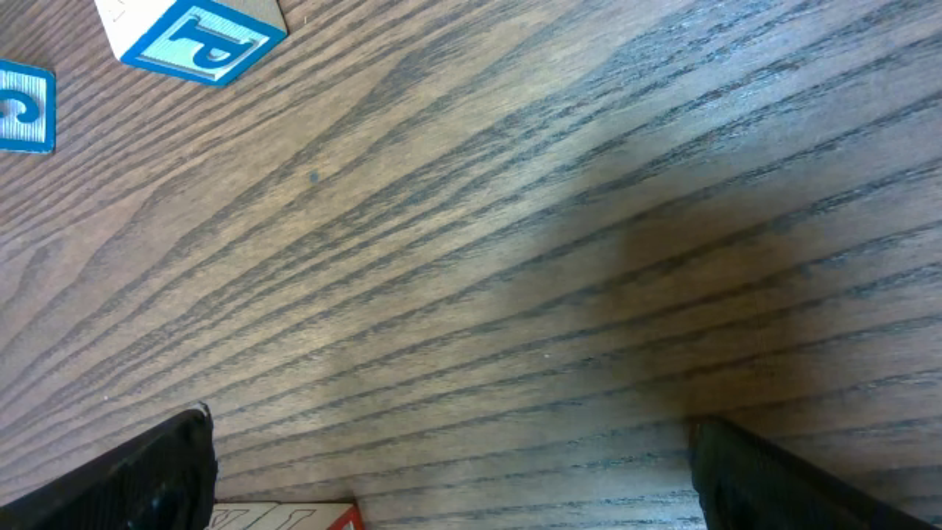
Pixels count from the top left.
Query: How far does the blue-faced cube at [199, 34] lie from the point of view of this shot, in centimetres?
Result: 11.5
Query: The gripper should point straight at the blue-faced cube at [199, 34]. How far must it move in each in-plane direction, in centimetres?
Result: 6.5 to the left, then 7.4 up
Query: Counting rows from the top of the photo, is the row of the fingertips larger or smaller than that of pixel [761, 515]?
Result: smaller
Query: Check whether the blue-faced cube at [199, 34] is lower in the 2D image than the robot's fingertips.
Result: no
